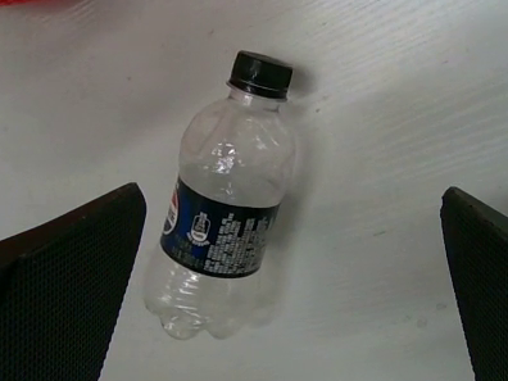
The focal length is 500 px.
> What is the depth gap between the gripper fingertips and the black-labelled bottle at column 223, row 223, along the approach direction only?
43 mm
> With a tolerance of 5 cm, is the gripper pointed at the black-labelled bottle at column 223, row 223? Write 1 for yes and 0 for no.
0
